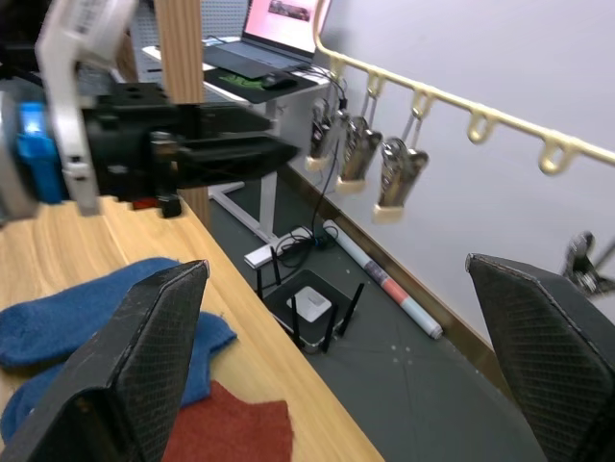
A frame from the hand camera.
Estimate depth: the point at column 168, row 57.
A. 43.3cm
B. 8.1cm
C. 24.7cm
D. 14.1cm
A

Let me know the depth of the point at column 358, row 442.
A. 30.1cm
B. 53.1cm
A

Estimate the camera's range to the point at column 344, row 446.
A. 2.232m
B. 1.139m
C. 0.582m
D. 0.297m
D

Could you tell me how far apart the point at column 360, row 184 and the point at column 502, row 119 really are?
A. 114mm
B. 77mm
A

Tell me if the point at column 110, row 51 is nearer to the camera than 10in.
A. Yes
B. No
A

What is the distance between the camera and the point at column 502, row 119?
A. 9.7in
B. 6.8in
B

